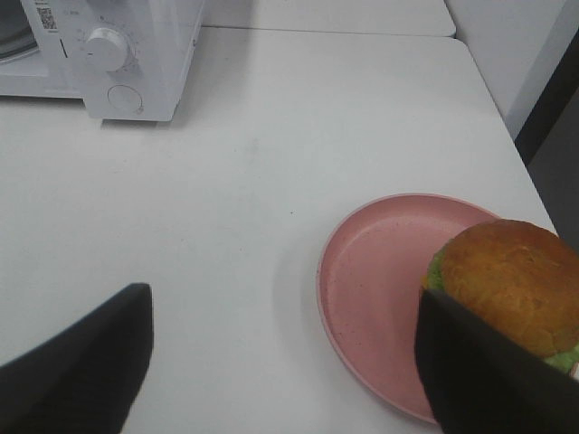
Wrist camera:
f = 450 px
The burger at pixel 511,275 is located 233 mm from the end effector's fingertips.
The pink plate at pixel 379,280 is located 294 mm from the end effector's fingertips.
